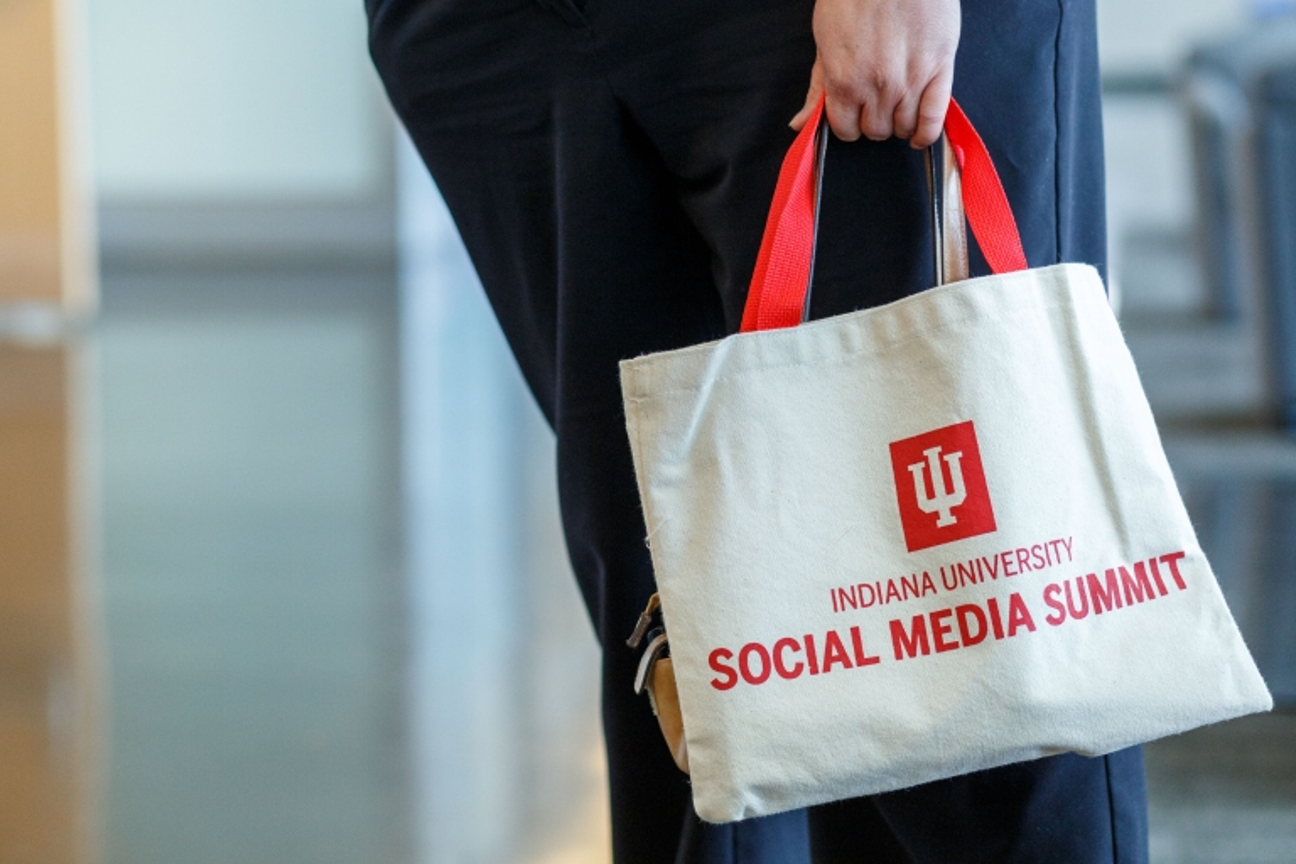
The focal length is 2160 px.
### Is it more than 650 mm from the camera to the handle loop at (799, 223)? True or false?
True

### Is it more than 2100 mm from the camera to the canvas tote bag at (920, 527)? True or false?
False

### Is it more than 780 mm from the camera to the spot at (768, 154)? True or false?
True

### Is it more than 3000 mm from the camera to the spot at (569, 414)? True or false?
False

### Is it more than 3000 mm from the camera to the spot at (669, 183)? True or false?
False

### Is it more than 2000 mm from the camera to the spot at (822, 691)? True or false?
False

